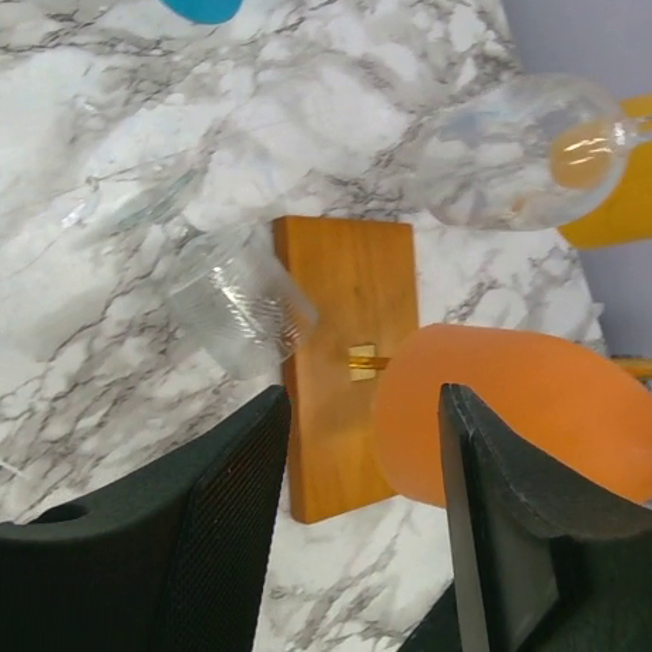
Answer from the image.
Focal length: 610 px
Question: Please say distance from gripper finger tip until the marble near (x=10, y=96).
Answer: Around 0.297 m, I'd say.

